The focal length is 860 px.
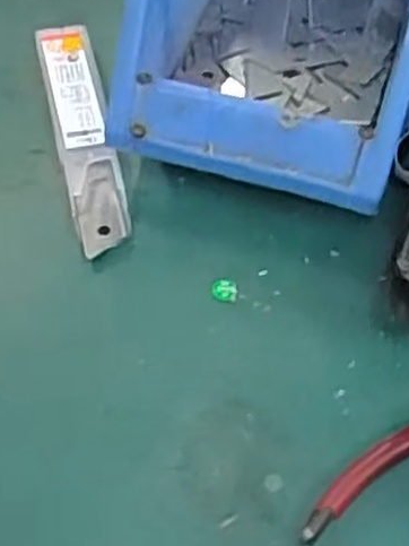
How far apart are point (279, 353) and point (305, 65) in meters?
0.16

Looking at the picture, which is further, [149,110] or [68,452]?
[149,110]

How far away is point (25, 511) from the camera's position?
0.29 meters

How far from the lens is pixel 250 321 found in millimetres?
343

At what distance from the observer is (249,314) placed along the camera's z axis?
0.34 meters

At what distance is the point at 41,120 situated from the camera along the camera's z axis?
392 millimetres

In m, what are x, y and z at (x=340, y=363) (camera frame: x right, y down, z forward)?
(0.052, 0.035, 0.332)

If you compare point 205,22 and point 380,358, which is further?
point 205,22

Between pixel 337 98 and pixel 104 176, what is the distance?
11.9 cm

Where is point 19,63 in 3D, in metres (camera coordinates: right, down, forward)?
(-0.088, -0.100, 0.412)

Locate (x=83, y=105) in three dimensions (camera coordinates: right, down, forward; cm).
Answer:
(-5.5, -7.5, 38.8)

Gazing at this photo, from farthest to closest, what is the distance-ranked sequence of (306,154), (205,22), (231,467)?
(205,22)
(306,154)
(231,467)

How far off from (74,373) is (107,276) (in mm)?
46

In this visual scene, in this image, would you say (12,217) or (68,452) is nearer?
(68,452)

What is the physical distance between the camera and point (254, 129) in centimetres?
34.6

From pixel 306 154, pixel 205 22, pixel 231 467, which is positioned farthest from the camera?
pixel 205 22

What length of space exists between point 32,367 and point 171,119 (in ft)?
0.37

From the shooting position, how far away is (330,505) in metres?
0.29

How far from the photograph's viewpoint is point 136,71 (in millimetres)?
353

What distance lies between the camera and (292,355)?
33.6cm

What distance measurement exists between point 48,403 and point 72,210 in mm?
86

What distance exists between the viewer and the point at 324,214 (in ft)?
1.21

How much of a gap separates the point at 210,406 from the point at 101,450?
0.04m
